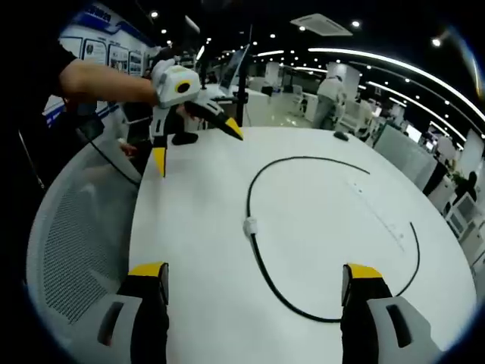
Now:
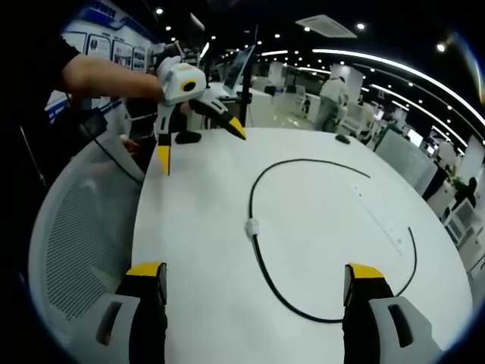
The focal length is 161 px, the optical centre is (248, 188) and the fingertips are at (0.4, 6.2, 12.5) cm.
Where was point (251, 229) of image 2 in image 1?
[249, 228]
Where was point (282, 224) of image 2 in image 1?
[282, 220]
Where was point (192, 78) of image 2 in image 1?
[186, 79]
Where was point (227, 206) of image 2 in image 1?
[225, 205]
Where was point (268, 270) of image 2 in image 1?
[267, 269]
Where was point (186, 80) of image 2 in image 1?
[180, 82]
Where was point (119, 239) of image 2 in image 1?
[117, 241]
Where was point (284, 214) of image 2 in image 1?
[284, 210]
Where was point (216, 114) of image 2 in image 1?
[212, 115]
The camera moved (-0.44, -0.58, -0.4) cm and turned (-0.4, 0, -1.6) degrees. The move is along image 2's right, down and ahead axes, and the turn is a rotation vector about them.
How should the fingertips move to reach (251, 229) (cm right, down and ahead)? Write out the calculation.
Match in image 1: (249, 228)
Lens distortion: small
Corrected for the turn = (249, 228) rotated by (0.4, 0, 1.6) degrees = (248, 227)
Disparity in x = 248 - 251 = -3 px, too small to triangulate
Estimated depth ≈ 28.2 cm
Right of the camera ≈ 0.5 cm
Down from the camera ≈ 7.4 cm
Offset = (right, down, depth) - fingertips = (0.5, 7.4, 28.2) - (0.4, 6.2, 12.5) = (0.1, 1.2, 15.7) cm
Between the fingers? no
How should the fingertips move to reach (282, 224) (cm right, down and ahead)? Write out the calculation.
Match in image 1: (282, 220)
Lens distortion: small
Corrected for the turn = (282, 220) rotated by (0.4, 0, 1.6) degrees = (281, 220)
Disparity in y = 220 - 224 = -4 px, too small to triangulate
Estimated depth ≈ 31.5 cm
Right of the camera ≈ 6.9 cm
Down from the camera ≈ 7.2 cm
Offset = (right, down, depth) - fingertips = (6.9, 7.2, 31.5) - (0.4, 6.2, 12.5) = (6.5, 1.0, 19.0) cm
Between the fingers? no
